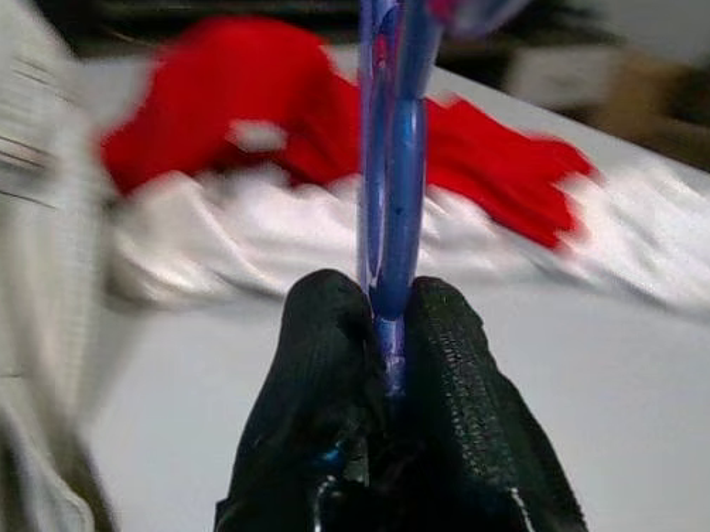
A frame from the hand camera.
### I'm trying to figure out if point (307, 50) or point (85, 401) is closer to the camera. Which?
The nearer one is point (85, 401).

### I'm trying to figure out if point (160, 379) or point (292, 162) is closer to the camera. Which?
The nearer one is point (160, 379).

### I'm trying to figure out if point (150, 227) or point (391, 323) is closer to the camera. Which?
The nearer one is point (391, 323).

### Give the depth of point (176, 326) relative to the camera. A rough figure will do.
312 millimeters, roughly.

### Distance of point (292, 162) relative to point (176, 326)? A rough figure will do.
Just about 150 millimeters.

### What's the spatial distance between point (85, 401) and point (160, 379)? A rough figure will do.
Looks like 35 millimeters.

